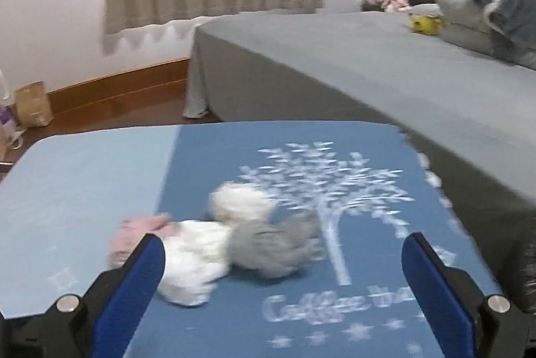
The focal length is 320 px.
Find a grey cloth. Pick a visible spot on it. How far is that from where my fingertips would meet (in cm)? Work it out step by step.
Where the fingertips would meet: at (284, 238), depth ≈ 13.1 cm
Grey cloth: at (271, 250), depth ≈ 23.3 cm
Ahead = object depth - fingertip depth = 23.3 - 13.1 = 10.2 cm
Right of the fingertips ≈ -1.0 cm
Down from the fingertips ≈ 3.7 cm
Total distance = sqrt(ahead^2 + right^2 + down^2) = sqrt(10.2^2 + (-1.0)^2 + 3.7^2) = 10.9 cm
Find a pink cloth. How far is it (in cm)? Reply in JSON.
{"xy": [134, 229], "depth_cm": 24.5}
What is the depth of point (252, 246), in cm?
23.4
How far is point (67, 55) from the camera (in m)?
1.63
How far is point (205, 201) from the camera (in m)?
0.33
